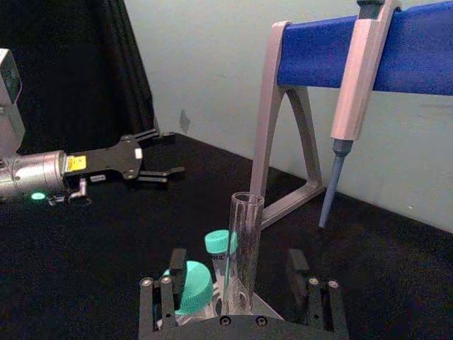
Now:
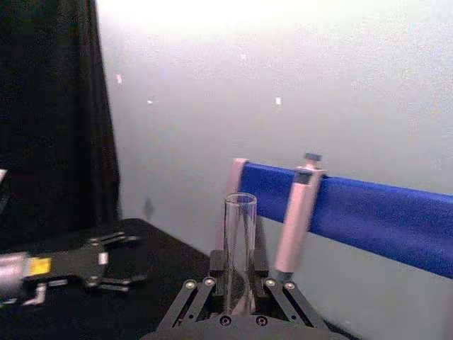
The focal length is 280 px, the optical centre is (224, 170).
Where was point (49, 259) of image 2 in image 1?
[84, 156]
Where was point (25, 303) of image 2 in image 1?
[71, 196]
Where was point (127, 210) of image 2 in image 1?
[163, 127]
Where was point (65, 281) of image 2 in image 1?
[104, 176]
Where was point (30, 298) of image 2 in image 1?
[75, 191]
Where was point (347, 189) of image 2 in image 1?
[437, 15]
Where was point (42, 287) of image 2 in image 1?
[84, 182]
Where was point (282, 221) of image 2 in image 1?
[338, 85]
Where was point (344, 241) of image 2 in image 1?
[426, 91]
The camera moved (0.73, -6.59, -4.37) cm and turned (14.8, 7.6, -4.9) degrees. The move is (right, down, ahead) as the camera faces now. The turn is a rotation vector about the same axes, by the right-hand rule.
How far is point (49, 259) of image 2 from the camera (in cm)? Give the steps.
Same point in image 1: (84, 156)
Lens distortion: small
Without the rotation = (84, 156) rotated by (-14.8, -7.6, 4.9) degrees = (30, 216)
Parallax in y = 216 − 259 = -43 px
Pixels from centre = 216 − 170 = 46 px
Depth = (focal length × move down − pixels from centre × move ahead) ÷ parallax = (280 × (-6.59) − 46 × (-4.37)) ÷ (-43) = (-1845.2 − (-201.02)) ÷ (-43) = -1644.18 ÷ (-43) = 38.2 cm
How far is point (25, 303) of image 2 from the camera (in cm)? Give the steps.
Same point in image 1: (71, 196)
Lens distortion: small
Without the rotation = (71, 196) rotated by (-14.8, -7.6, 4.9) degrees = (2, 261)
Parallax in y = 261 − 303 = -42 px
Pixels from centre = 261 − 170 = 91 px
Depth = (focal length × move down − pixels from centre × move ahead) ÷ parallax = (280 × (-6.59) − 91 × (-4.37)) ÷ (-42) = (-1845.2 − (-397.67)) ÷ (-42) = -1447.53 ÷ (-42) = 34.5 cm
